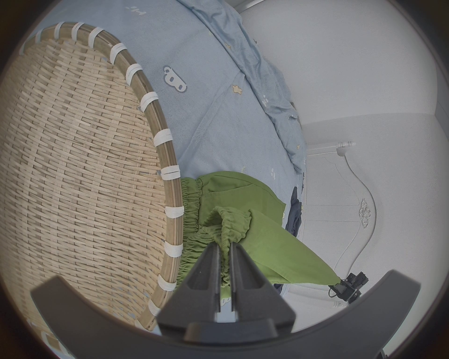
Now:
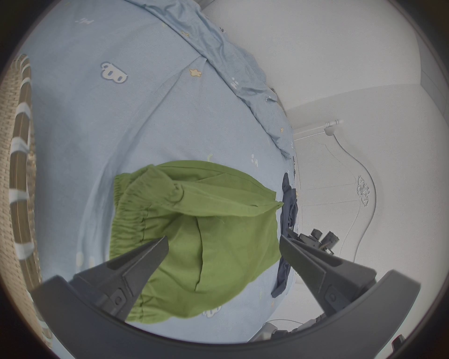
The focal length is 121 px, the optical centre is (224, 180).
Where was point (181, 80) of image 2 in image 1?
[227, 96]
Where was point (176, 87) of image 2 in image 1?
[223, 103]
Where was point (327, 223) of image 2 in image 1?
[326, 239]
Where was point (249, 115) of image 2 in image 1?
[273, 131]
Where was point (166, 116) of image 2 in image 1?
[216, 130]
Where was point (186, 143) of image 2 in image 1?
[228, 156]
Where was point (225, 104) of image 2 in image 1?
[256, 121]
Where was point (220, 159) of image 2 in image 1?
[250, 171]
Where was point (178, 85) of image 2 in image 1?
[225, 101]
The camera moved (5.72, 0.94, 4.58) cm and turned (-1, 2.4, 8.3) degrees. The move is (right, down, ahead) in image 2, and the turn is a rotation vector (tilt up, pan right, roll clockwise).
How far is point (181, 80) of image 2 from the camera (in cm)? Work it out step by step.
Same point in image 1: (227, 96)
Lens distortion: too large to triangulate
Depth by eye ≈ 20.2 cm
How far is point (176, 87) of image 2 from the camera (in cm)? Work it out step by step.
Same point in image 1: (223, 103)
Lens distortion: too large to triangulate
Depth by eye ≈ 19.1 cm
